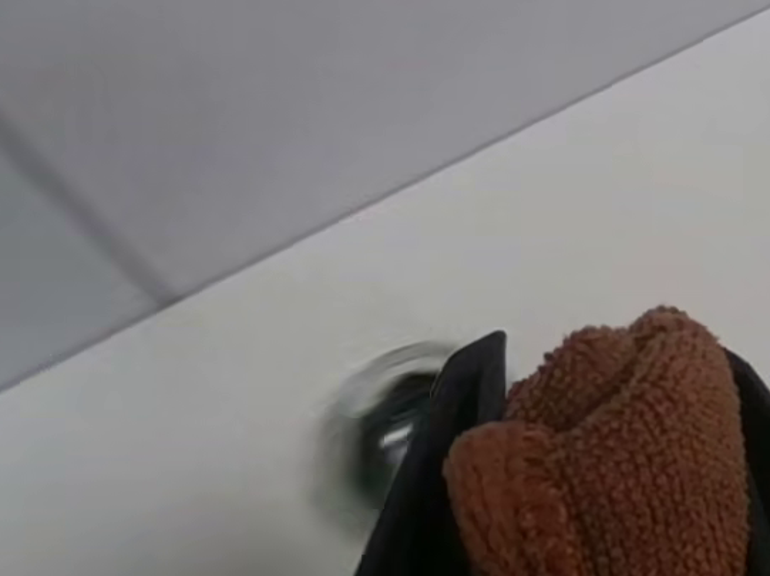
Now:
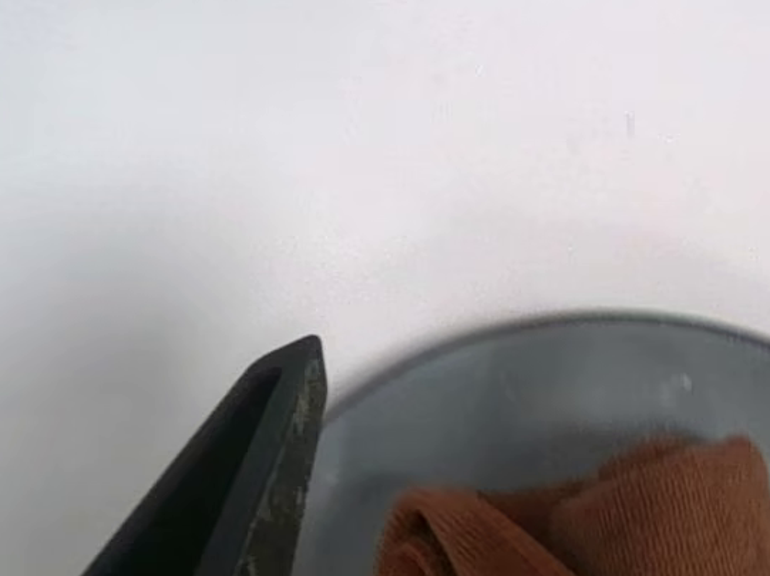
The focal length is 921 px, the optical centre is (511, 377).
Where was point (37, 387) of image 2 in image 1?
out of view
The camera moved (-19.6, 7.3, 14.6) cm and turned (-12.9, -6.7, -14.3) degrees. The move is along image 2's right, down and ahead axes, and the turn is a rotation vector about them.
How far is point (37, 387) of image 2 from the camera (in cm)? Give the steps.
Match in image 1: out of view, so can't triangulate
Depth by eye ~ 28.9 cm
